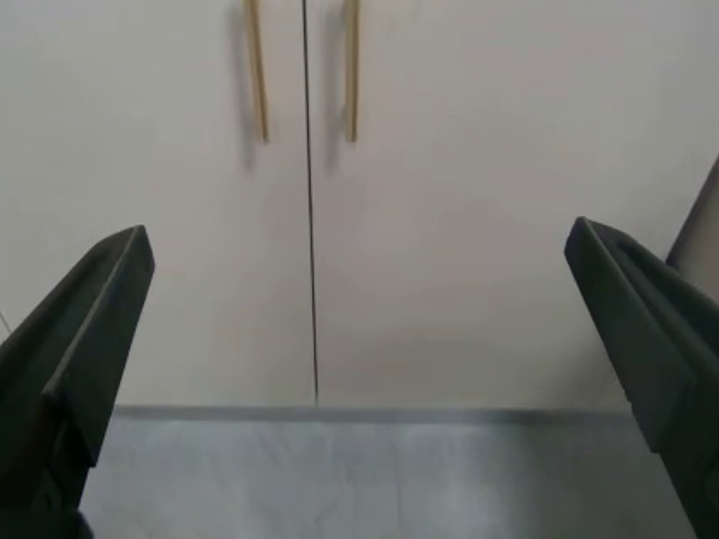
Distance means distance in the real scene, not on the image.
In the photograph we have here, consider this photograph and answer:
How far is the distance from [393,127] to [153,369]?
0.435 m

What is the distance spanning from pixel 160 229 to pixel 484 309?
36.6 cm

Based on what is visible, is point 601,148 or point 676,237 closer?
point 601,148

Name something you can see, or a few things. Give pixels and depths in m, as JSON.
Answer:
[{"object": "cabinet doors", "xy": [308, 155], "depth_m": 0.499}]

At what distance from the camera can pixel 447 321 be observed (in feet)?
2.130

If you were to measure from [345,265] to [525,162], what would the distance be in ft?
0.668

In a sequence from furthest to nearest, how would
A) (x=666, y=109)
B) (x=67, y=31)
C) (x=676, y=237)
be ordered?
1. (x=676, y=237)
2. (x=666, y=109)
3. (x=67, y=31)

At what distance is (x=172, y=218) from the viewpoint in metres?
0.533

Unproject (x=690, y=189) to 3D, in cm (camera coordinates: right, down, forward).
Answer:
(31.6, -7.7, 54.7)

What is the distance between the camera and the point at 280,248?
564 mm

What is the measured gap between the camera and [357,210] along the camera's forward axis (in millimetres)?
539

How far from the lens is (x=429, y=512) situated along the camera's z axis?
762 mm

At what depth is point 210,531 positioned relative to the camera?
28.55 inches

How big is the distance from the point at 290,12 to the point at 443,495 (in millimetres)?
651

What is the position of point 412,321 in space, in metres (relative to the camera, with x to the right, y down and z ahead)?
(0.059, 0.061, 0.646)

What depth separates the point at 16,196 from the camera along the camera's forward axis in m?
0.506

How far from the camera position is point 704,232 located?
0.575 metres

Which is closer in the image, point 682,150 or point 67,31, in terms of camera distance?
point 67,31
